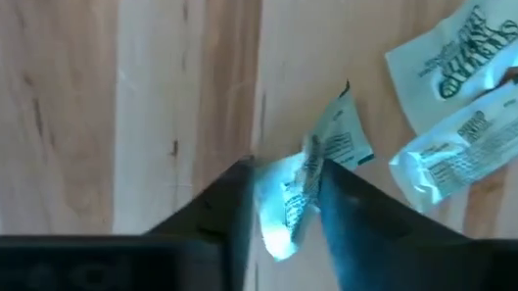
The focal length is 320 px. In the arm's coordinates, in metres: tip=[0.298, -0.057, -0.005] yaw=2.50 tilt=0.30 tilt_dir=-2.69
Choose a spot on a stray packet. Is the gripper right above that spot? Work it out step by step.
Stray packet: pixel (492, 130)
Spot straight below the gripper: (290, 174)
Offset right in the image ≈ 0.076 m
Offset up in the image ≈ 0.015 m
Image right, in the arm's axes = (cos(yaw), sin(yaw)) = (cos(2.50), sin(2.50)) = (-0.801, 0.598)
Image up, in the arm's axes = (-sin(yaw), cos(yaw)) = (-0.598, -0.801)
Move = offset right * image right + offset up * image up = 0.076 * (-0.801, 0.598) + 0.015 * (-0.598, -0.801) = (-0.070, 0.033) m
Goal = tip + move = (0.298, -0.057) + (-0.070, 0.033) = (0.228, -0.024) m
Length of the move = sqrt((-0.070)^2 + 0.033^2) = 0.077 m
Lined up (within 0.02 m)? 0.077 >= 0.02, so no
